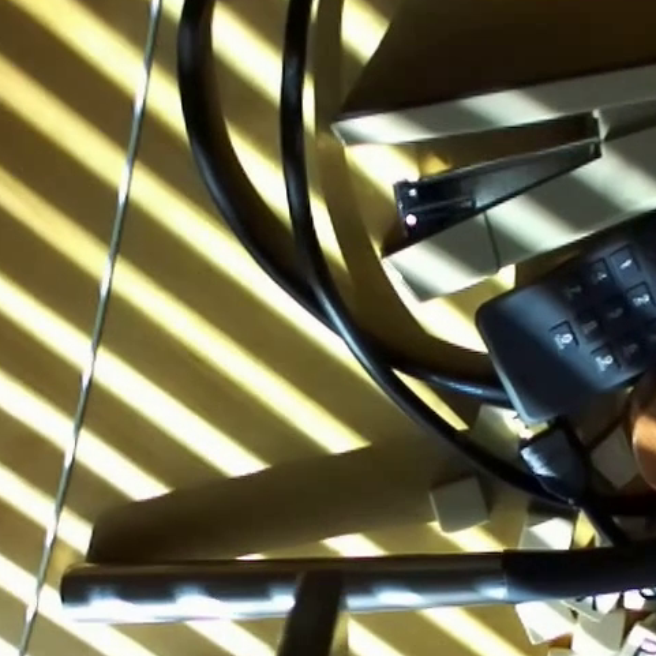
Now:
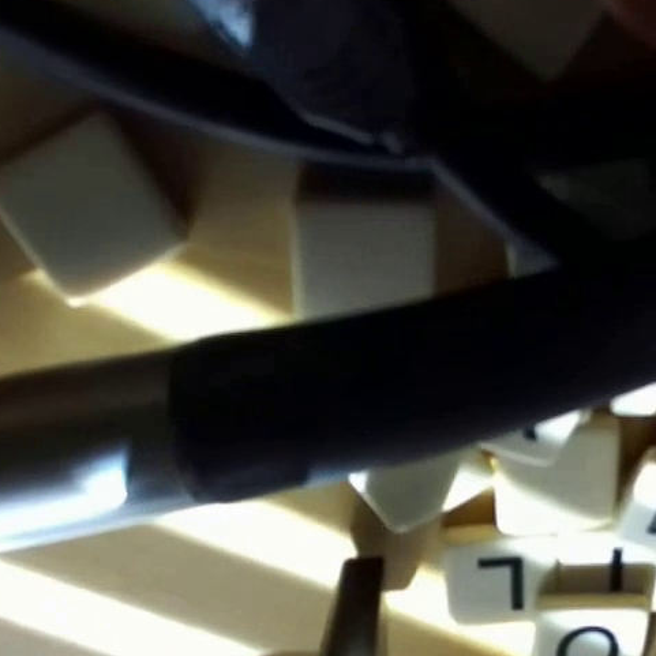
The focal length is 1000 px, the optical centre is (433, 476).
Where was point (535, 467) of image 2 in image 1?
[592, 621]
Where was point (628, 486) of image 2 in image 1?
[626, 637]
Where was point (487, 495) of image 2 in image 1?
[570, 634]
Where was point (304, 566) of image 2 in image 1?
[490, 655]
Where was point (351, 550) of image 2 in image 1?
[510, 651]
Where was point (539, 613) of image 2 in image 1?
out of view
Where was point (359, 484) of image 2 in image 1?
[524, 620]
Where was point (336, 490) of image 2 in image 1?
[511, 623]
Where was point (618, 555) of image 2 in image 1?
out of view
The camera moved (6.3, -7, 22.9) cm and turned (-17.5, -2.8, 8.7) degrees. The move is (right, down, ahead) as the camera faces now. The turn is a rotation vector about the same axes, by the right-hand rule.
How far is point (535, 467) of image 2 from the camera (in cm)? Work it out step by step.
Same point in image 1: (592, 621)
Lens distortion: small
Corrected for the turn = (592, 621) rotated by (17.5, 2.8, -8.7) degrees = (641, 284)
Shift in y = 284 - 467 = -183 px
Pixels from centre = 284 - 476 = -192 px
Depth = (focal length · move down - pixels from centre · move ahead) / shift = (1000 · (-7) - (-192) · 22.9) / (-183) = (-7000 - (-4396.8)) / (-183) = -2603.2 / (-183) = 14.2 cm
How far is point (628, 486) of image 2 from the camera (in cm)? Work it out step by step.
Same point in image 1: (626, 637)
Lens distortion: small
Corrected for the turn = (626, 637) rotated by (17.5, 2.8, -8.7) degrees = (677, 295)
Shift in y = 295 - 486 = -191 px
Pixels from centre = 295 - 476 = -181 px
Depth = (focal length · move down - pixels from centre · move ahead) / shift = (1000 · (-7) - (-181) · 22.9) / (-191) = (-7000 - (-4144.9)) / (-191) = -2855.1 / (-191) = 14.9 cm
